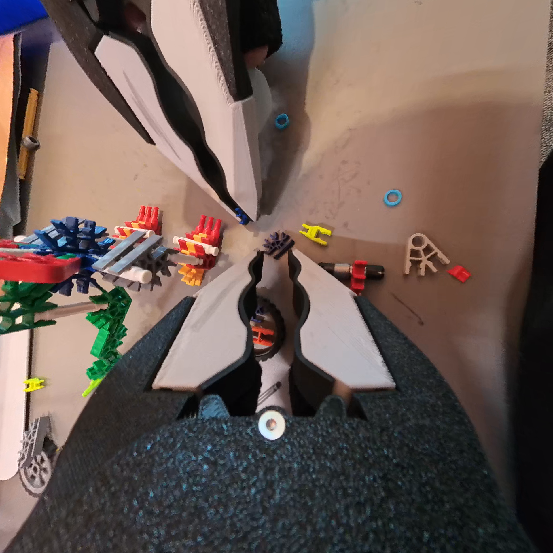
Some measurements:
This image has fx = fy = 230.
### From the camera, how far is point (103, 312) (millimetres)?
The distance from the camera to point (103, 312) is 132 millimetres.

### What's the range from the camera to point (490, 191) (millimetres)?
From the viewpoint of this photo, point (490, 191) is 127 millimetres away.

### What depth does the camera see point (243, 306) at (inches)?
Point (243, 306) appears at a camera distance of 3.6 inches.

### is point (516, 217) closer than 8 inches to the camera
yes

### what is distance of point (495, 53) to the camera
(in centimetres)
The range from the camera to point (495, 53) is 12.9 centimetres.

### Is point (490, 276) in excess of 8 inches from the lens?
no

